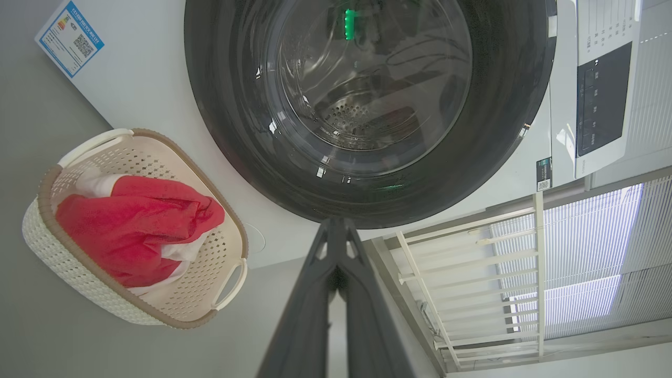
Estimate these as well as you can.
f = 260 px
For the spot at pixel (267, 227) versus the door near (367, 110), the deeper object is the spot at pixel (267, 227).
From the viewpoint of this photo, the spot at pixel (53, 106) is 16.0 inches away.
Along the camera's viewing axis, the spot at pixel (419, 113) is 16.3 inches out.
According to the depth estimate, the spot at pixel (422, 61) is 14.9 inches from the camera.
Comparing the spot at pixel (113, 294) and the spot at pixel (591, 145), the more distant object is the spot at pixel (591, 145).
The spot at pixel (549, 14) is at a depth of 11.1 inches.
